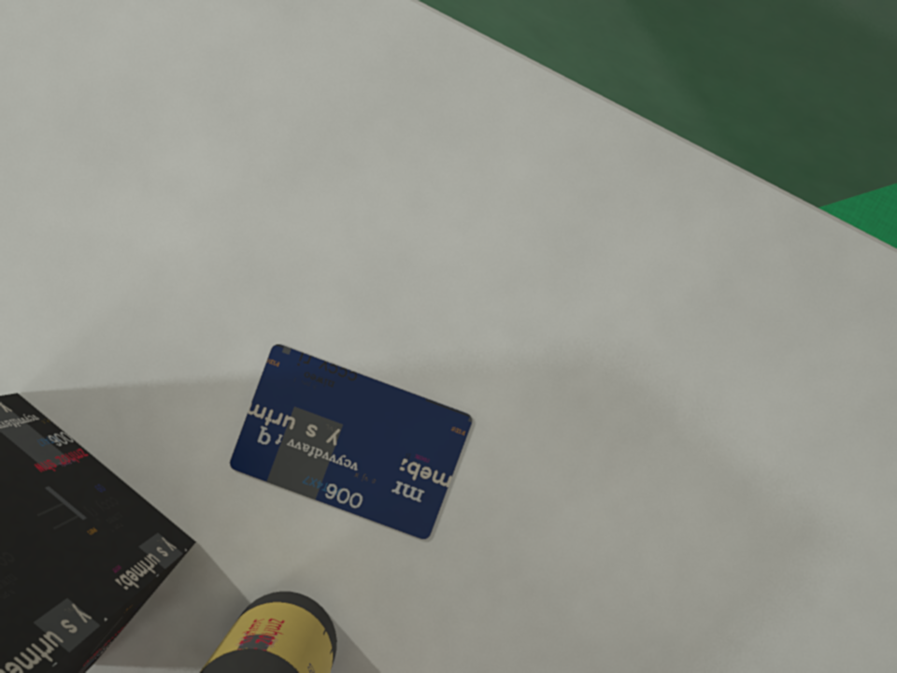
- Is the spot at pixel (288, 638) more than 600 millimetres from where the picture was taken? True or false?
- False
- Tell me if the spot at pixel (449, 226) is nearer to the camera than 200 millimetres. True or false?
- False
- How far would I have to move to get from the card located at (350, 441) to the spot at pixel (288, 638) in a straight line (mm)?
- 80 millimetres
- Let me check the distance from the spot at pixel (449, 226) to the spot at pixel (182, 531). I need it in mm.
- 162 millimetres
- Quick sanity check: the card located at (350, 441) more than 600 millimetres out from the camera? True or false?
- False
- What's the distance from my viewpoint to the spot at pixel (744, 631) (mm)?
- 361 millimetres
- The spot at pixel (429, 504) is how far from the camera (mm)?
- 360 millimetres
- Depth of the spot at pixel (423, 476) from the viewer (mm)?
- 359 millimetres
